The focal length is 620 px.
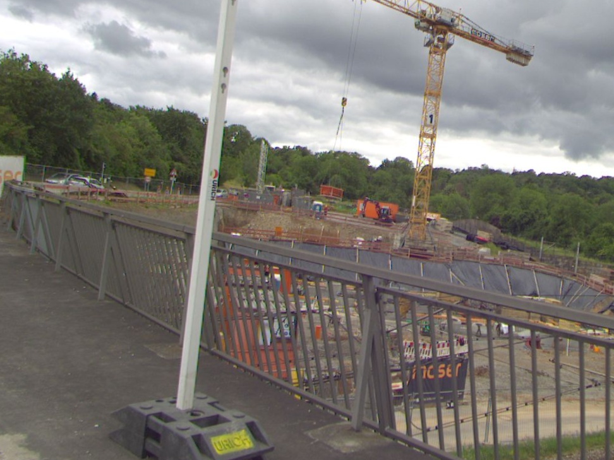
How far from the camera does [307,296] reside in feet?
171

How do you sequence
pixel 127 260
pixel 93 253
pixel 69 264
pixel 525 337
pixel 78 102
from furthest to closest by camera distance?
pixel 78 102 > pixel 525 337 > pixel 69 264 > pixel 93 253 > pixel 127 260

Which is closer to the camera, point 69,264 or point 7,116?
point 69,264

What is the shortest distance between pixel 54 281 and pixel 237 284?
3.80 meters

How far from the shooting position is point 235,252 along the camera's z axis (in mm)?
5048

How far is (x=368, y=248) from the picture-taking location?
231ft

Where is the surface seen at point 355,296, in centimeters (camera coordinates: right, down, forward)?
(469, 603, 5945)

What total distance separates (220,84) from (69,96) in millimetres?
68940

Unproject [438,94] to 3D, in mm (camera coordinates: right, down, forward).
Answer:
(15815, -15728, 73121)

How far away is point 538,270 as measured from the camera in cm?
7391

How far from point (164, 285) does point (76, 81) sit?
220 feet

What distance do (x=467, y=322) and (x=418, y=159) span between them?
94.6 feet

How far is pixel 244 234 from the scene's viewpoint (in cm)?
473

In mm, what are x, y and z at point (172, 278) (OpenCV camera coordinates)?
(-1234, 442, 6275)

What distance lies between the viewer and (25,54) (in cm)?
6778

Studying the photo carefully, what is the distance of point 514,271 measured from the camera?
2862 inches

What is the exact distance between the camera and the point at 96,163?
75.0 m

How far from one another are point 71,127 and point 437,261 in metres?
40.0

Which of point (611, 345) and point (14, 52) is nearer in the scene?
point (611, 345)

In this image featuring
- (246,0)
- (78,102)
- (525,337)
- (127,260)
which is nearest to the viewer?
(246,0)

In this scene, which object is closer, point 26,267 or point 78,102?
point 26,267

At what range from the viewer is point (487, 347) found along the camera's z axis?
40.0m

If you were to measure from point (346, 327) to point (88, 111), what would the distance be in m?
39.6
